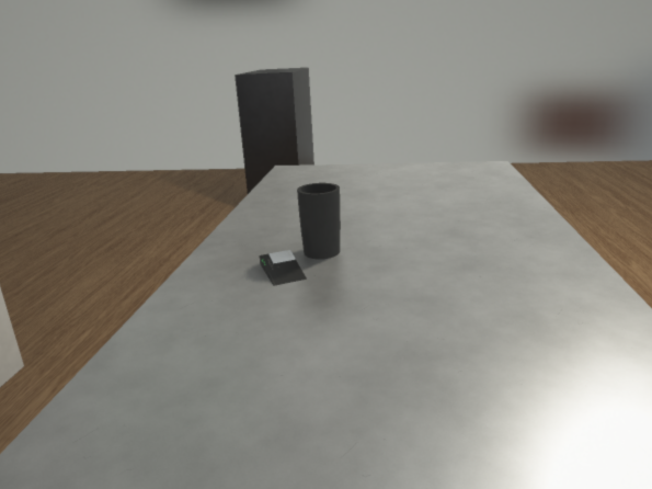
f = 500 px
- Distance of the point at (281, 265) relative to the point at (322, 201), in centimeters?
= 9.2
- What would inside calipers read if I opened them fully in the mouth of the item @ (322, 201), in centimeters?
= 4.5
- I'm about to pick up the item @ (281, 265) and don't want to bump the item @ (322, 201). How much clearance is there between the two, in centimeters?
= 1.8
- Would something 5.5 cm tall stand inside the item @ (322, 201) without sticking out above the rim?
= yes
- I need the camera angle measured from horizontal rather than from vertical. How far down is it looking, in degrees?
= 22
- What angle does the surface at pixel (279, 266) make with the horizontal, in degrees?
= 10
